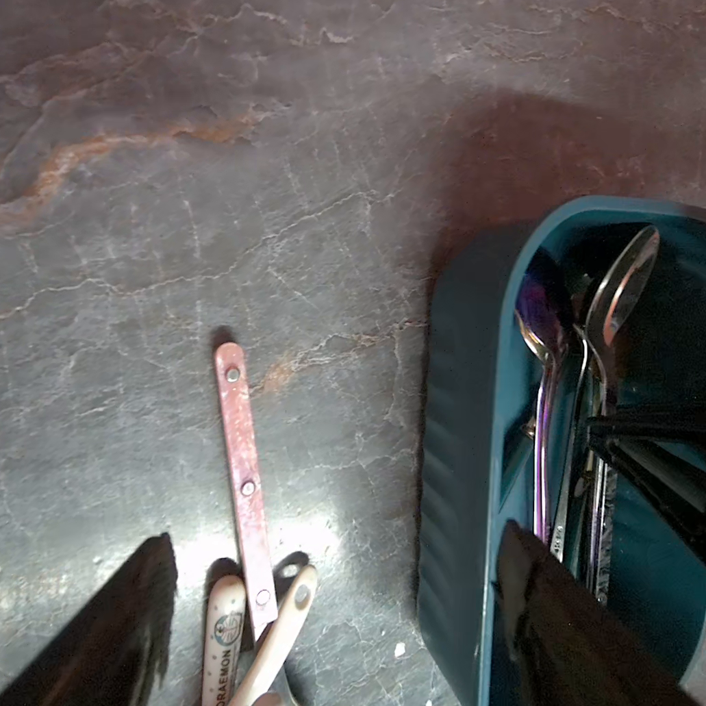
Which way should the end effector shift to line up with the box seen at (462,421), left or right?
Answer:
right
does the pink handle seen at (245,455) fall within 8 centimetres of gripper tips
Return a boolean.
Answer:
false
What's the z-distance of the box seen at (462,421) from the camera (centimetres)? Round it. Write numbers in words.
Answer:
twenty centimetres
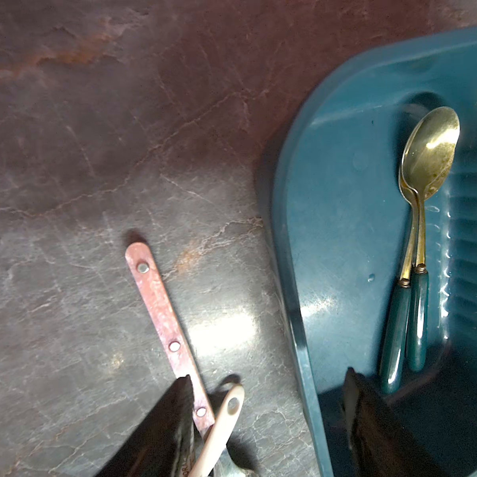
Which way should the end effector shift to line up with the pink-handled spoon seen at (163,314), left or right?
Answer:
left
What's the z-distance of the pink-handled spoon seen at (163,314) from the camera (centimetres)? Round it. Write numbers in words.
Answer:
fourteen centimetres
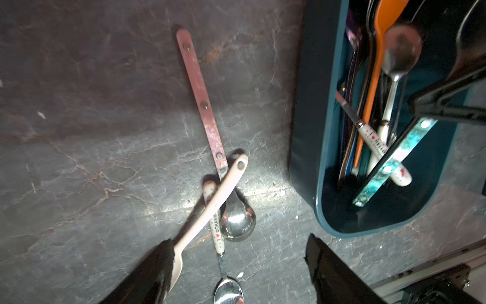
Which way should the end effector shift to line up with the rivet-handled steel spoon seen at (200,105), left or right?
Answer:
left
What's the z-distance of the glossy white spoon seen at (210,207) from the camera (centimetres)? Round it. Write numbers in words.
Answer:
seventeen centimetres
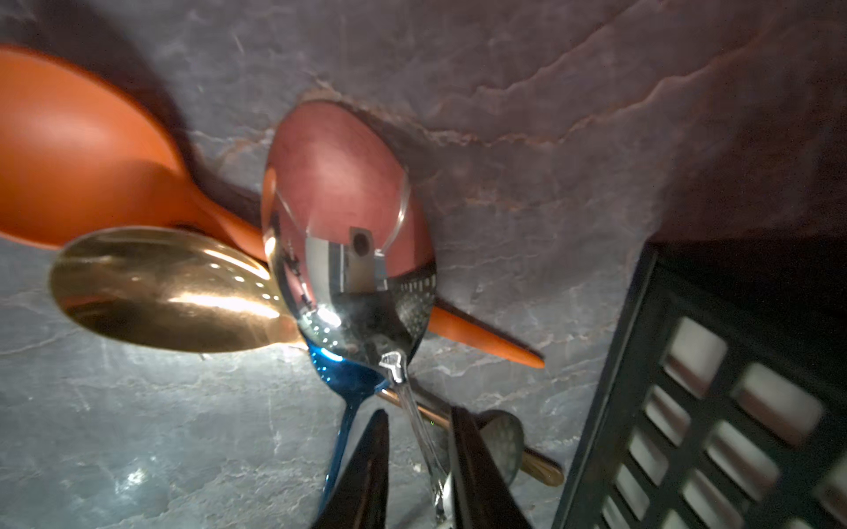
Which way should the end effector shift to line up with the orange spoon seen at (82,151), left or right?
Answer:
left
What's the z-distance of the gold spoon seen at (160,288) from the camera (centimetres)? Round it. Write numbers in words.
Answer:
eight centimetres
